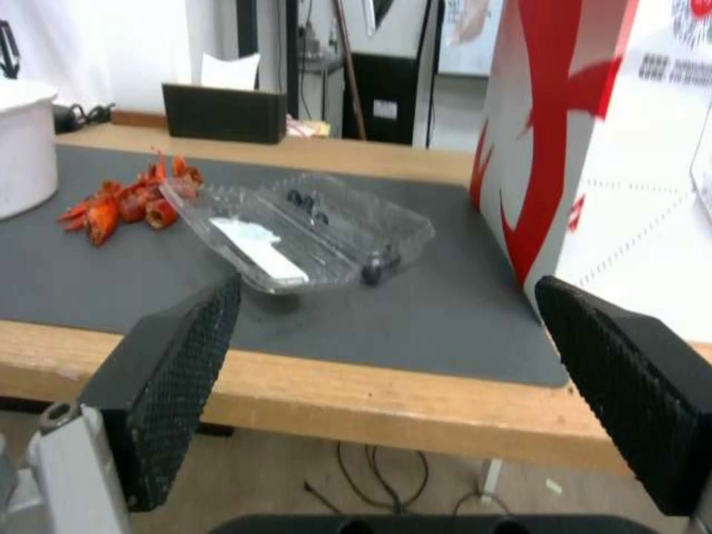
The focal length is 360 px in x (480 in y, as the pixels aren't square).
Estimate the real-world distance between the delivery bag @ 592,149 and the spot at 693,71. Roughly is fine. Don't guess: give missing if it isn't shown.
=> ~7cm
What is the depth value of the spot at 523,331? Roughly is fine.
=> ~29cm
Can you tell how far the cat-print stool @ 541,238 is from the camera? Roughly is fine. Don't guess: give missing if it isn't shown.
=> missing
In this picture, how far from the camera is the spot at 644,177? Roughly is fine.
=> ~25cm
